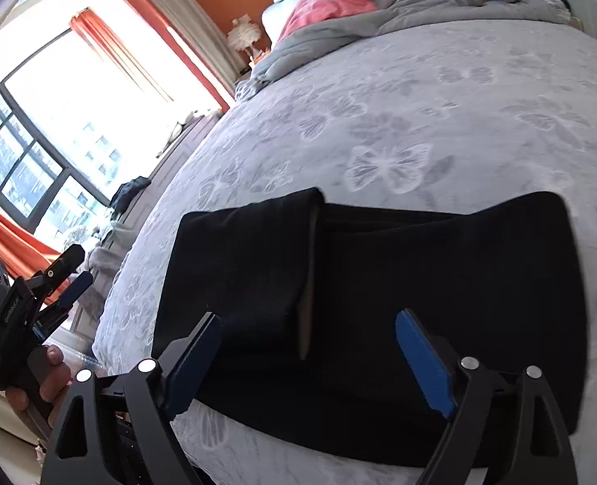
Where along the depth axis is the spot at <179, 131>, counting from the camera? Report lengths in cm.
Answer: 160.9
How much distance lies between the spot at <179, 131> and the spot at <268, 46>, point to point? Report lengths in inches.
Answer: 39.9
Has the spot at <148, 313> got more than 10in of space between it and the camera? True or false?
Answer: True
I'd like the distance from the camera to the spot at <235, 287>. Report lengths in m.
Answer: 0.202
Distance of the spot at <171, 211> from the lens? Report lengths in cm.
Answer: 55.7
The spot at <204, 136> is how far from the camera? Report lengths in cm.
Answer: 172.7
